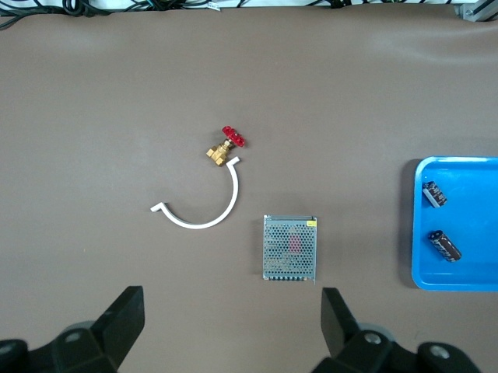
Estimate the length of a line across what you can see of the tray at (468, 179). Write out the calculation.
True size ≈ 26.1 cm
Edges: (454, 157), (454, 290)
Size in the image = 290 − 157 = 133 px
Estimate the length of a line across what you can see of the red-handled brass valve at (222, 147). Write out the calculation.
True size ≈ 7.0 cm
Edges: (212, 158), (237, 133)
Size in the image = √((237 − 212)² + (158 − 133)²) = 35 px
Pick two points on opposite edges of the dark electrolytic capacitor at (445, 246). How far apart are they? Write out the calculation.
True size ≈ 6.9 cm
Edges: (432, 232), (457, 260)
Size in the image = √((457 − 432)² + (260 − 232)²) = 38 px
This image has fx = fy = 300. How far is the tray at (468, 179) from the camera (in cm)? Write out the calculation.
Distance from the camera = focal length × true size / size in the image = 300 × 26.1 / 133 = 58.9 cm
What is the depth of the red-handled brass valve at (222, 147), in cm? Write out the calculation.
Distance from the camera = focal length × true size / size in the image = 300 × 7.0 / 35 = 60.0 cm
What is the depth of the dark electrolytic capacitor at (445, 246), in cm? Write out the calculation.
Distance from the camera = focal length × true size / size in the image = 300 × 6.9 / 38 = 54.5 cm
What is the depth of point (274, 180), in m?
0.609
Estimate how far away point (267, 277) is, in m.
0.585
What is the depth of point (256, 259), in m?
0.612
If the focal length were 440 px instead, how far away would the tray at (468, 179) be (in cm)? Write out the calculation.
Distance from the camera = focal length × true size / size in the image = 440 × 26.1 / 133 = 86.3 cm
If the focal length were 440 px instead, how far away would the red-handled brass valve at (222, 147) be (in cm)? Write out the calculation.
Distance from the camera = focal length × true size / size in the image = 440 × 7.0 / 35 = 88.0 cm
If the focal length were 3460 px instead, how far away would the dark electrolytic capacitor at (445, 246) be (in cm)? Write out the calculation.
Distance from the camera = focal length × true size / size in the image = 3460 × 6.9 / 38 = 628.3 cm
